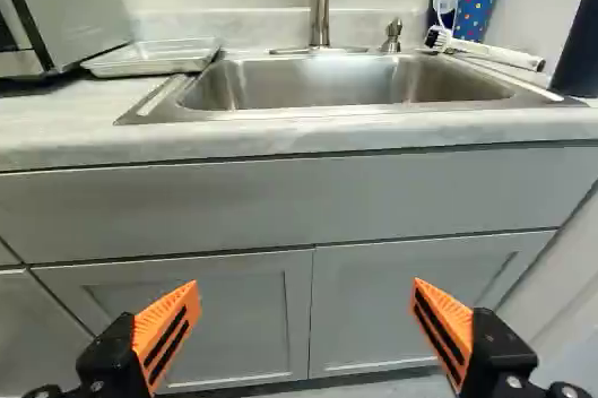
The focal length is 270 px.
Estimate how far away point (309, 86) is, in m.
0.707
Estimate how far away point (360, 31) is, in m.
0.755
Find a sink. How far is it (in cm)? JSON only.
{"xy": [338, 81], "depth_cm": 70.8}
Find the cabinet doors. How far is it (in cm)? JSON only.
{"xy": [236, 323], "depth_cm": 58.5}
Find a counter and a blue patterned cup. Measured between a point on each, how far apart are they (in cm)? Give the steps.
Counter: pixel (44, 135), depth ≈ 30.9 cm
Blue patterned cup: pixel (476, 10), depth ≈ 61.8 cm
Gap across the image ≈ 81.2 cm
Depth gap = 61.8 - 30.9 = 30.9 cm
Straight-line distance = sqrt(gap across the image^2 + depth gap^2) = sqrt(81.2^2 + 30.9^2) = 86.9 cm
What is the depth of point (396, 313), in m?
0.636
